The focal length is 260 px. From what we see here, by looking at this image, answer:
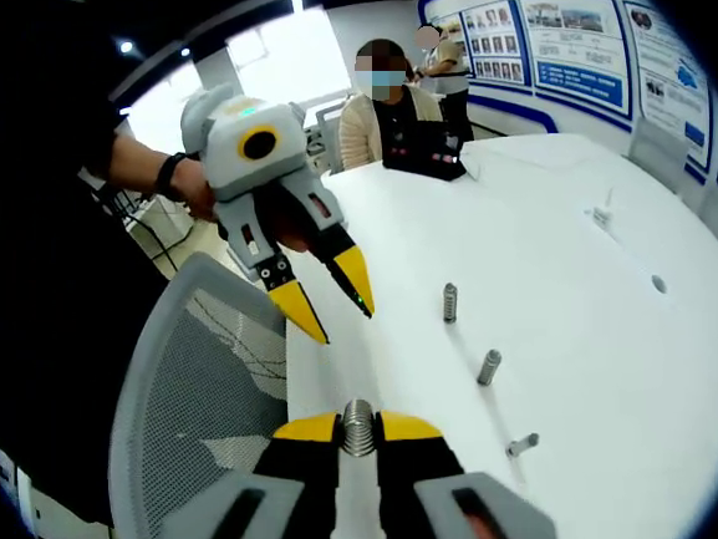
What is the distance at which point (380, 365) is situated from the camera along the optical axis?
28.0 centimetres

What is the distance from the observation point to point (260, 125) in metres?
0.134

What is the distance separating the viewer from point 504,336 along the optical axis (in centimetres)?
26.0

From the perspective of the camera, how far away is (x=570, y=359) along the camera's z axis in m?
0.210

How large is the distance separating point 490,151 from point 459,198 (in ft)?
1.048

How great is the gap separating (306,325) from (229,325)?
0.221 m

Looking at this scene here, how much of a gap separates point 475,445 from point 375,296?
0.229 meters

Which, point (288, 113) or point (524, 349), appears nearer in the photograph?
point (288, 113)

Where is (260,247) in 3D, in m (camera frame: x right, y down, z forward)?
(-0.067, -0.016, 0.169)

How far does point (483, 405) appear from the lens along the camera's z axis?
0.213m

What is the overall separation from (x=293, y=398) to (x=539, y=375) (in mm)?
280

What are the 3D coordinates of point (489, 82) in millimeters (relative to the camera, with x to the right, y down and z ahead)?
(1601, -2365, 2340)

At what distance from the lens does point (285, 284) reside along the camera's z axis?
0.164 m

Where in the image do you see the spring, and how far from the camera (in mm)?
[356,426], 98 mm

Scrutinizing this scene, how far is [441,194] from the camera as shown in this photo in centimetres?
51.4

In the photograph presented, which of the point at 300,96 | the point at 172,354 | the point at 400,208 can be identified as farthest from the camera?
the point at 300,96

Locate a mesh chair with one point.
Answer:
(204, 405)

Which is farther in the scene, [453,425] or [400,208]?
[400,208]

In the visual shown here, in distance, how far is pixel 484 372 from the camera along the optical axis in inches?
8.40
